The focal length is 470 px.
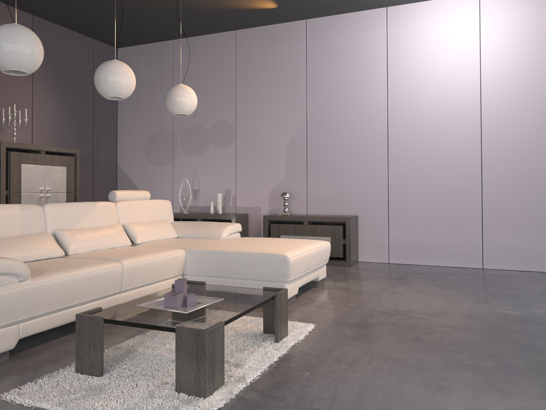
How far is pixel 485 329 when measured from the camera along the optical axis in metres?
2.88

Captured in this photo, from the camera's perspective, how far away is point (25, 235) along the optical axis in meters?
3.10

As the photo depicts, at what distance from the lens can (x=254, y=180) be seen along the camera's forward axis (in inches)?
244

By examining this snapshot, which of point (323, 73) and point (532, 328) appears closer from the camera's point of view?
point (532, 328)

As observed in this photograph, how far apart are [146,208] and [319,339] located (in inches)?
90.2

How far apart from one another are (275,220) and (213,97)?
200 centimetres

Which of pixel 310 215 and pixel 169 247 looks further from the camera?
pixel 310 215

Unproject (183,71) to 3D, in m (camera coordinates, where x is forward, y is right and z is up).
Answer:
(6.65, -1.26, 1.54)

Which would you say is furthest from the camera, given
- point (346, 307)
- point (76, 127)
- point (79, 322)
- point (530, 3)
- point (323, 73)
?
point (76, 127)

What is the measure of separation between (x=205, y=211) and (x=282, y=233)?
1.39 metres

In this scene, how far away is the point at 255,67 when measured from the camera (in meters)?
6.21

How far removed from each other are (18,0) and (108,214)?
10.2ft

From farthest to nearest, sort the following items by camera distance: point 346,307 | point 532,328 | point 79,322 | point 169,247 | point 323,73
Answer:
point 323,73
point 169,247
point 346,307
point 532,328
point 79,322

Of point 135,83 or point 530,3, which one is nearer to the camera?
point 135,83

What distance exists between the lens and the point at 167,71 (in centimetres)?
675

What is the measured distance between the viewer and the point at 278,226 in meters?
5.58

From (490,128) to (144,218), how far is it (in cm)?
372

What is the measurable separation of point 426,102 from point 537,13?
1405 mm

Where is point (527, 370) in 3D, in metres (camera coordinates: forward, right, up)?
(2.23, 1.20, -0.89)

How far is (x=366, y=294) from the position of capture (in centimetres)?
386

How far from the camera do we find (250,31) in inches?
246

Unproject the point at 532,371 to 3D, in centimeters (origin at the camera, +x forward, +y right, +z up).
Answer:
(221, 121, -89)

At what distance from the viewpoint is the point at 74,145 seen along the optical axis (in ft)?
20.8
